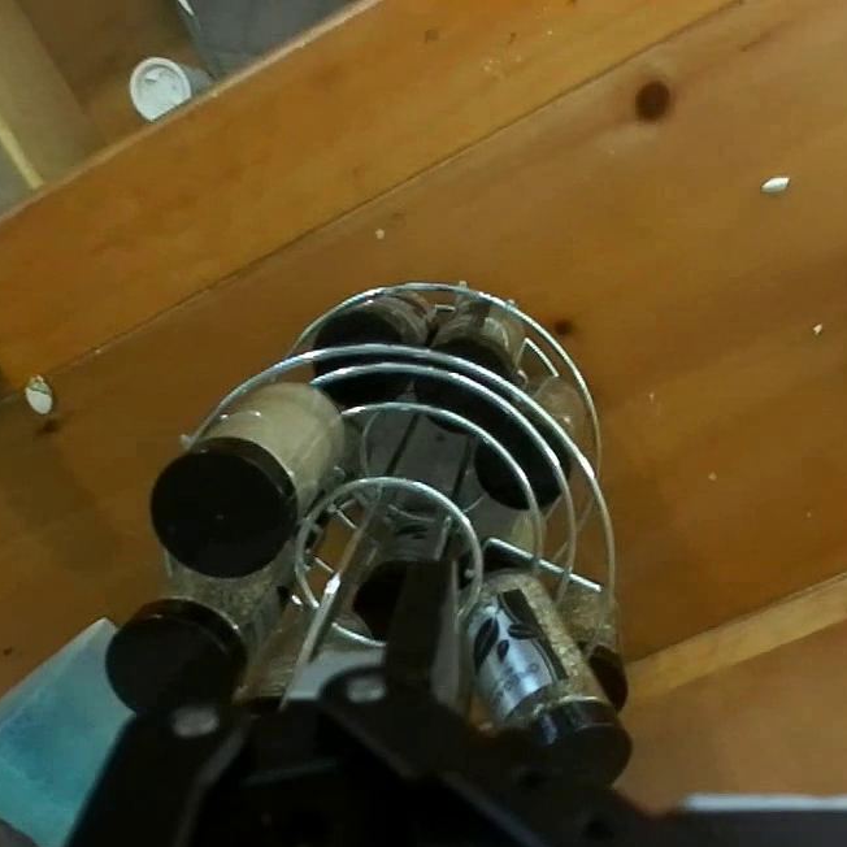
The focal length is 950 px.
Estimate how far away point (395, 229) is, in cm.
48.4
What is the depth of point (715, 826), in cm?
8.6
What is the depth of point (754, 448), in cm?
51.9
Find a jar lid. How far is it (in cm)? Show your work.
Location: (222, 495)
Opposite edges: (175, 558), (275, 458)
Size in the image = sqrt((275 - 175)^2 + (558 - 458)^2) = 141 px
Real size ≈ 4.4 cm
Depth = focal length * real size / size in the image = 950 * 4.4 / 141 = 29.6 cm
